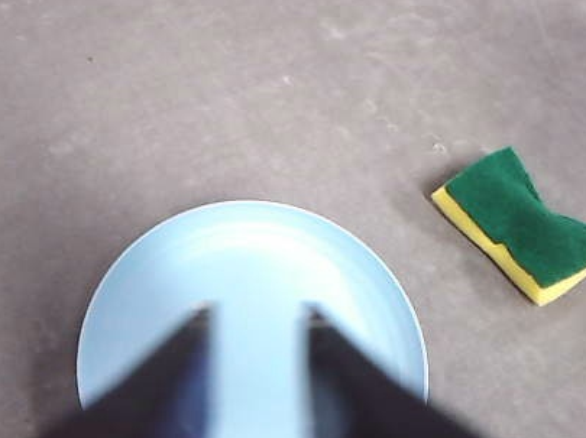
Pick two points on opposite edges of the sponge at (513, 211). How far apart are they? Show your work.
Actual size ≈ 10.5 cm
Opposite edges: (468, 166), (582, 280)
Size in the image = √((582 − 468)² + (280 − 166)²) = 161 px
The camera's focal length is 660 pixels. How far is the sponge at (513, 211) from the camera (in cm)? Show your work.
Distance from the camera = focal length × actual size / size in the image = 660 × 10.5 / 161 = 43.0 cm
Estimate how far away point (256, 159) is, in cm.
49.4
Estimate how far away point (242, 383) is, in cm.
39.2
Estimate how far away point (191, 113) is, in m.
0.511
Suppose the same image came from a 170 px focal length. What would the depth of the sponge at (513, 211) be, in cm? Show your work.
Distance from the camera = focal length × actual size / size in the image = 170 × 10.5 / 161 = 11.1 cm
